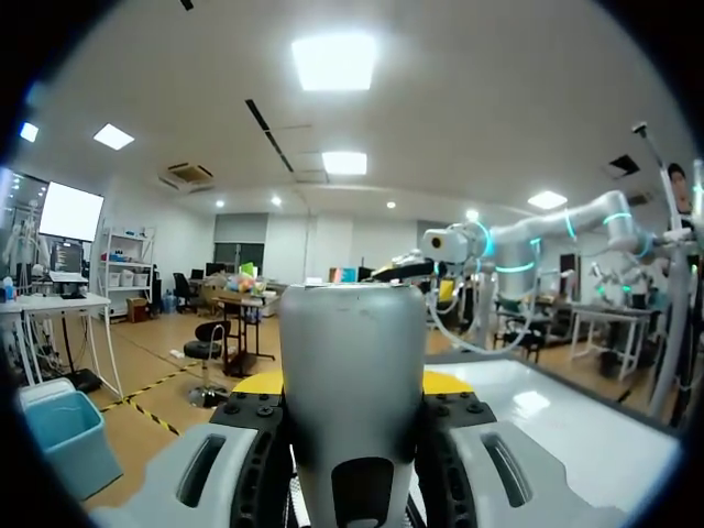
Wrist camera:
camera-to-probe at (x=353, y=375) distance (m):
0.066
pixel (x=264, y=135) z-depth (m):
2.290
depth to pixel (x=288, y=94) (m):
1.615
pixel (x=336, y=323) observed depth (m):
0.067
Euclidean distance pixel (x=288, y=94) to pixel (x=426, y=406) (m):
2.379
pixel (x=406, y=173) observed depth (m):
3.286
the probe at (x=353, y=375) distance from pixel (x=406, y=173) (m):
3.648
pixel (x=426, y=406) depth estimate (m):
0.074
